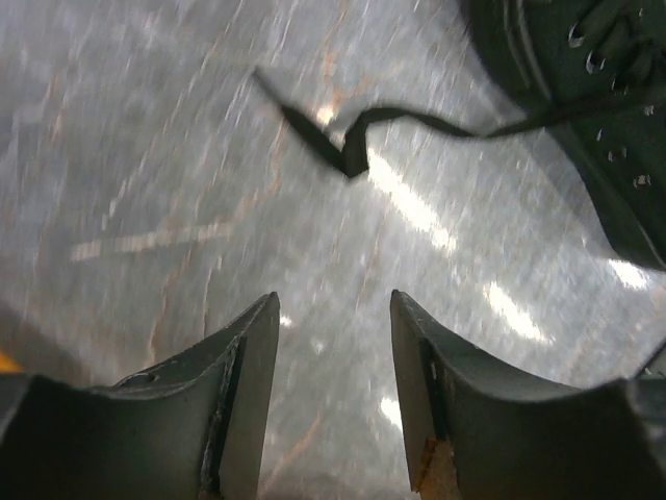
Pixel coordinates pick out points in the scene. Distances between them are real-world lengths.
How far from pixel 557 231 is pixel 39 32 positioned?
277 mm

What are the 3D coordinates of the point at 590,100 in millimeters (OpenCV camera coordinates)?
(117, -70, 188)

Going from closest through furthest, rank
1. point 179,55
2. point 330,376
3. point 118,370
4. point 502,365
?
point 502,365 < point 179,55 < point 118,370 < point 330,376

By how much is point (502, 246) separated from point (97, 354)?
0.723ft

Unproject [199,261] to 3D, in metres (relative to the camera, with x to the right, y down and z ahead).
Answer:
(-0.065, 0.005, 0.191)

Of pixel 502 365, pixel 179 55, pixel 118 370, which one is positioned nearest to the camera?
pixel 502 365

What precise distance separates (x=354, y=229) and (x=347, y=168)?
3.1cm

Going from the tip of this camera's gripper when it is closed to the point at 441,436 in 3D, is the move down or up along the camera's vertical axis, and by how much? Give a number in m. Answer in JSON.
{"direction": "down", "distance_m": 0.018}

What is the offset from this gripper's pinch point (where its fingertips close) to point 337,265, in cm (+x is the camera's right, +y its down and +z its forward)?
(0.1, -1.1, 6.2)

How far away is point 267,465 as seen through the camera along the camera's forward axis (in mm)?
226

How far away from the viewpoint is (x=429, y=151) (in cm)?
21.3

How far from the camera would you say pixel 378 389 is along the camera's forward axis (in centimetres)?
23.6

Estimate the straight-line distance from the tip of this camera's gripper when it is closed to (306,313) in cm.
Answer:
6.6

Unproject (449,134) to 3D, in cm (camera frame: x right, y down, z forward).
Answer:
(5.8, -6.1, 21.4)

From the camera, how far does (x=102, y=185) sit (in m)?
0.172

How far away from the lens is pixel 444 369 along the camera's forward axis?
8.3 cm

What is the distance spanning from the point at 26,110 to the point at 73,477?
6.72 inches

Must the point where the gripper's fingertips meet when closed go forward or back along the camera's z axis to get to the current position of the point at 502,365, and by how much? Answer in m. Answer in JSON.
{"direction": "back", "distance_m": 0.062}

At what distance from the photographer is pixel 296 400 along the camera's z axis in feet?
0.727

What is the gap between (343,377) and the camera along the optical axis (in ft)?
0.747

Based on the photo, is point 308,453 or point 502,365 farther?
point 308,453

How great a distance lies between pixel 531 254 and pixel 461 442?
208 mm

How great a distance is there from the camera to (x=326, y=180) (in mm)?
200

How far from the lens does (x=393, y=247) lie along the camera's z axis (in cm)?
21.9

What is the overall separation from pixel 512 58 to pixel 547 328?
0.170 m

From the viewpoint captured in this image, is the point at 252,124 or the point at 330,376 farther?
the point at 330,376
